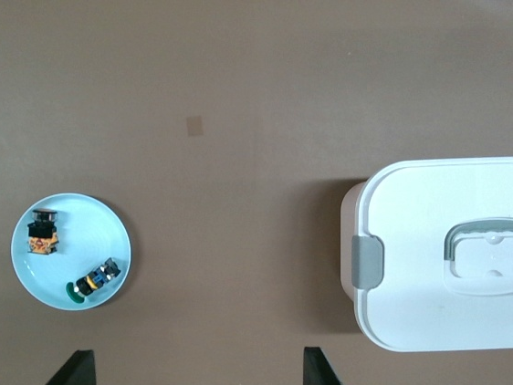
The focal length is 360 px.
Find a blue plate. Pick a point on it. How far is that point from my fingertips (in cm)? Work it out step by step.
Where the fingertips would meet: at (201, 356), depth ≈ 16.4 cm
Blue plate: at (91, 234), depth ≈ 55.9 cm
Ahead = object depth - fingertip depth = 55.9 - 16.4 = 39.5 cm
Right of the fingertips ≈ -19.9 cm
Down from the fingertips ≈ -4.3 cm
Distance = sqrt(ahead^2 + right^2 + down^2) = sqrt(39.5^2 + (-19.9)^2 + (-4.3)^2) = 44.4 cm
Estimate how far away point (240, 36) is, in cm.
53.8
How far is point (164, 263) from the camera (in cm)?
56.8
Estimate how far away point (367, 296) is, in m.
0.423
